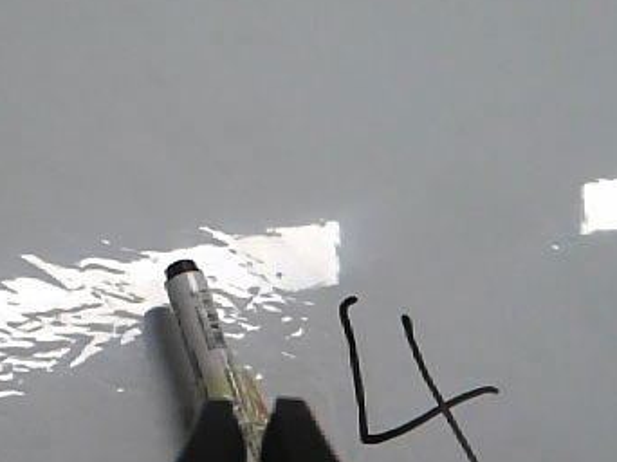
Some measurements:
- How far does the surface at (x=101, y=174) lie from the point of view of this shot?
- 15.0 inches.
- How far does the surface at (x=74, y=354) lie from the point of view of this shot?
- 13.3 inches.
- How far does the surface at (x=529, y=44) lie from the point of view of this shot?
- 21.1 inches.
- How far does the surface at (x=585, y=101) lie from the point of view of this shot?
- 20.7 inches.
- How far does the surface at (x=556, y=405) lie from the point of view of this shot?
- 16.1 inches.
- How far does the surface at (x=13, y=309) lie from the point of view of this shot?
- 13.3 inches.
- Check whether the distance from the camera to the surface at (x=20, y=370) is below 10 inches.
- No.
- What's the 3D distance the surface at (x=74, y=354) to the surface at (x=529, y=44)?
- 13.2 inches.
